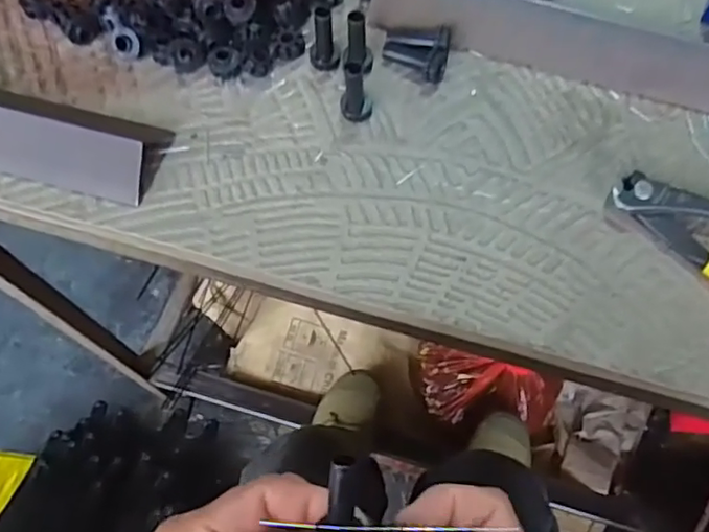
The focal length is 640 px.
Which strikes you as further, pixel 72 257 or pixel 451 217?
pixel 72 257

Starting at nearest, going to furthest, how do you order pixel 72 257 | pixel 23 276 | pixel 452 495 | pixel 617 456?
1. pixel 452 495
2. pixel 23 276
3. pixel 617 456
4. pixel 72 257

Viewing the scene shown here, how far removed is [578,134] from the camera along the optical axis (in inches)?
14.69

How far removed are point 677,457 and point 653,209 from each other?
0.870m

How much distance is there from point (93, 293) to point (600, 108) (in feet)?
3.637

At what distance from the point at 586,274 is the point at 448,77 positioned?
146 mm

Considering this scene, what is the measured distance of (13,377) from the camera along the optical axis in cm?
117.9

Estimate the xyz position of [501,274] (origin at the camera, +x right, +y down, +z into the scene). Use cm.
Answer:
(7.8, 0.5, 33.4)

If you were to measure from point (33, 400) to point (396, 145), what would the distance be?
1.034 metres

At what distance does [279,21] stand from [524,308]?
0.222 m

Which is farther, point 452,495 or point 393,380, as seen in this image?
point 393,380

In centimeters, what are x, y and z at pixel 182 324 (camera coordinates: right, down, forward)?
(-27.7, 9.8, 105.2)

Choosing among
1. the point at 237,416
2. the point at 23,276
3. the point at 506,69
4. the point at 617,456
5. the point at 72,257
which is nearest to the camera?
the point at 506,69

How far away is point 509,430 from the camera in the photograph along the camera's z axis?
905 millimetres

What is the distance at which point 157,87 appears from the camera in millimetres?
390

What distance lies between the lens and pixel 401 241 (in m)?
0.343

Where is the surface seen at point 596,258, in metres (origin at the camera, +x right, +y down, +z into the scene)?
(0.130, -0.003, 0.337)

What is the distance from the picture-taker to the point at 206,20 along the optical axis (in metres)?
0.385

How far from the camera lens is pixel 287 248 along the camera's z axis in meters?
0.343

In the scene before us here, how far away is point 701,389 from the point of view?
30.3 cm

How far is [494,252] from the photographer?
1.114 feet

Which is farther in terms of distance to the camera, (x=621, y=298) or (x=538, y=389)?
(x=538, y=389)

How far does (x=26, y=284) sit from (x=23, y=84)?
1.143ft
